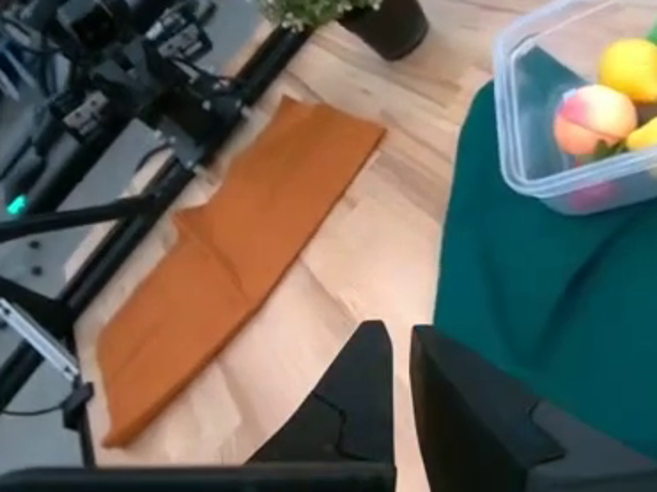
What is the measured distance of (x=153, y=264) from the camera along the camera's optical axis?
79.7 cm

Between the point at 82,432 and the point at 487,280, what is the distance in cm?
54.8

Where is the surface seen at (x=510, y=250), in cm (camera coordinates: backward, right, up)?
(-42.1, 13.4, -0.3)

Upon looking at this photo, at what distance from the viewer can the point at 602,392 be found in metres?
0.34

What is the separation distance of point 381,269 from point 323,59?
0.37 metres

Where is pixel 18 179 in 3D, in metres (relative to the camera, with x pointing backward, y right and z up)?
(-1.188, -0.637, 0.136)

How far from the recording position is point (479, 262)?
43.2 centimetres

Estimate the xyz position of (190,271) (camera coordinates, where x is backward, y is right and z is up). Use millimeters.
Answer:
(-712, -170, -32)

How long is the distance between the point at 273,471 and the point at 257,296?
0.57 metres

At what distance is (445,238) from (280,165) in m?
0.29

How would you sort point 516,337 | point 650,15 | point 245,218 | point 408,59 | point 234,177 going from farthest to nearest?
point 234,177
point 245,218
point 408,59
point 650,15
point 516,337

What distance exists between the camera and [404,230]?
0.51 metres

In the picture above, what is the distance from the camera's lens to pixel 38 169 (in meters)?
1.17

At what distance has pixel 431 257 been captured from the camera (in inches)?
18.87

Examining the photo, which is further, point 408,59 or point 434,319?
point 408,59

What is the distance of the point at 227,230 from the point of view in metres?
0.70

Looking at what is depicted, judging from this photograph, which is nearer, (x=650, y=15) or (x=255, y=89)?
(x=650, y=15)

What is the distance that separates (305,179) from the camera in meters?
0.65

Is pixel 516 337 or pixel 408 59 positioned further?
pixel 408 59

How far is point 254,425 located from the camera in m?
0.52

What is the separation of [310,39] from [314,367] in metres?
0.50

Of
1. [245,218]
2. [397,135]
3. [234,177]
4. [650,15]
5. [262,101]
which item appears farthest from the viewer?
[262,101]

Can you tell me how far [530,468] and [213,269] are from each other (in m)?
0.64
